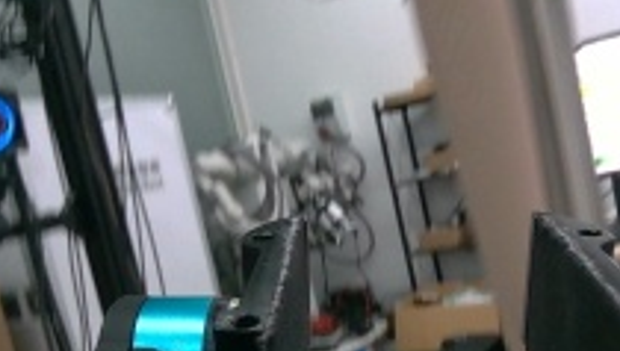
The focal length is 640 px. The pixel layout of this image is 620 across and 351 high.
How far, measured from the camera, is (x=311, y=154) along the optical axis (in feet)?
11.29

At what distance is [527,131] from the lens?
190mm

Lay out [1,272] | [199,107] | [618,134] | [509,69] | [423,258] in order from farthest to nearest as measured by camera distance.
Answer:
[199,107] → [423,258] → [1,272] → [618,134] → [509,69]

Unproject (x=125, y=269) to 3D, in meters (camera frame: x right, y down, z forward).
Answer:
(-0.421, 0.219, 1.488)

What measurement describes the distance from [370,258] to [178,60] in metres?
1.50

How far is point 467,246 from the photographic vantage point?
2976mm

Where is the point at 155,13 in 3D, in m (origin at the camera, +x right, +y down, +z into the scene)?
(-0.817, -0.855, 3.587)

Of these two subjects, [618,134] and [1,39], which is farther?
[618,134]

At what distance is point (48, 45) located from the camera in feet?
4.81

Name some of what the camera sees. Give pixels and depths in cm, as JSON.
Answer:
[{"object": "handle", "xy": [467, 113], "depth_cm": 19.9}]

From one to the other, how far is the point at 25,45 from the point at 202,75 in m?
2.34

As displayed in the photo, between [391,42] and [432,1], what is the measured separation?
3.16 metres

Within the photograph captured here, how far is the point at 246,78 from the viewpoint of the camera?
3774 millimetres

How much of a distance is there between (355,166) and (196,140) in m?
0.89

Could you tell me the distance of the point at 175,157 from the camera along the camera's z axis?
101.09 inches

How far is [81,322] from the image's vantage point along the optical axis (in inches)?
59.76

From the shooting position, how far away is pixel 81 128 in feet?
4.86

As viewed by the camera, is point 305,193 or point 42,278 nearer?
point 42,278
